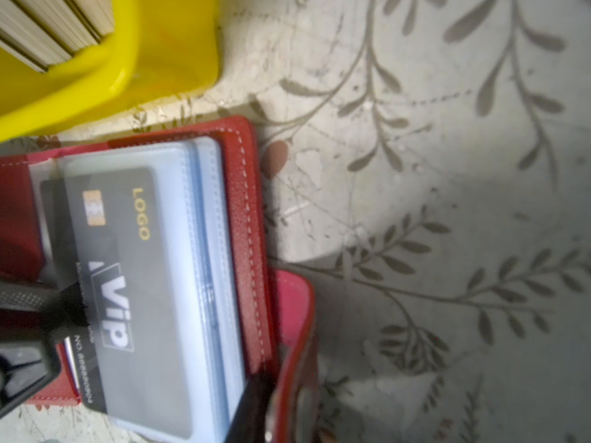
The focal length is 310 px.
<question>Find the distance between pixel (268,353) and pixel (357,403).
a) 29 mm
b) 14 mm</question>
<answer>a)</answer>
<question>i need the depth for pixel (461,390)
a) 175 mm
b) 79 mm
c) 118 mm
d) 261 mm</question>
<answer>b)</answer>
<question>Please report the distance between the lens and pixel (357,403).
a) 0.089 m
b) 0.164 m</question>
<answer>a)</answer>
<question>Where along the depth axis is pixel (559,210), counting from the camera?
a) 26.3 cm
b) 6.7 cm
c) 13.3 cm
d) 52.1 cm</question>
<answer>b)</answer>
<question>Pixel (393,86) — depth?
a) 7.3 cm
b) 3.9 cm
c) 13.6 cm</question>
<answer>a)</answer>
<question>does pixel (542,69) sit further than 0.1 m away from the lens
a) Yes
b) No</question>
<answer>b)</answer>
